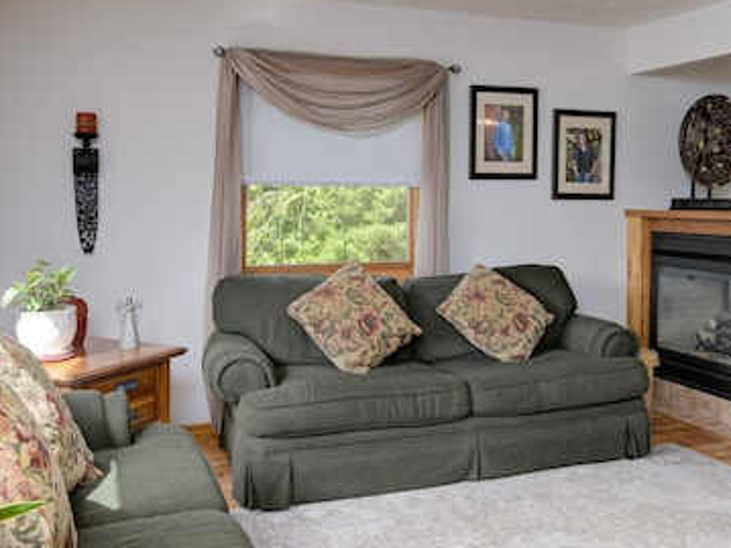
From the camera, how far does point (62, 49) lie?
402 cm

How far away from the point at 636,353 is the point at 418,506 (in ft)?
4.90

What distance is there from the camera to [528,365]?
391 cm

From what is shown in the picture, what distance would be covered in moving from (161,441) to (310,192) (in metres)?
2.21

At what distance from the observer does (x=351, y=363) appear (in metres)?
3.74

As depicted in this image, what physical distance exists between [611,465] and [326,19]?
2.90 metres

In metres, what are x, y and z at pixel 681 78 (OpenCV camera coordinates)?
(2.23, -1.38, 5.33)

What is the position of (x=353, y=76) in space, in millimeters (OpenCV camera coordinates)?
(-71, -1167, 4477)

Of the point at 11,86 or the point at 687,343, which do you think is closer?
the point at 11,86

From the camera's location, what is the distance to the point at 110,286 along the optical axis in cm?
422

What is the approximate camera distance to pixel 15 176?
401 cm

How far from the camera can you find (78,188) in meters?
4.09

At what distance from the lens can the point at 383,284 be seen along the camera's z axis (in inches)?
165

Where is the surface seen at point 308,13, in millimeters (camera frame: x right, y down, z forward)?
(-334, -1528, 4420)

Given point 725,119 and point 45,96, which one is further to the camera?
point 725,119

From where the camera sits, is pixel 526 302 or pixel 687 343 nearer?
pixel 526 302

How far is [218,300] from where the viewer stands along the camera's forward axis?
13.2 ft

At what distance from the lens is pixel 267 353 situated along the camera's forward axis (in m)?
3.88

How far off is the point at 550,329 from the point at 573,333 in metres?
0.12

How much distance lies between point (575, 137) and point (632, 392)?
1886 millimetres

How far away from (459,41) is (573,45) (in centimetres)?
84
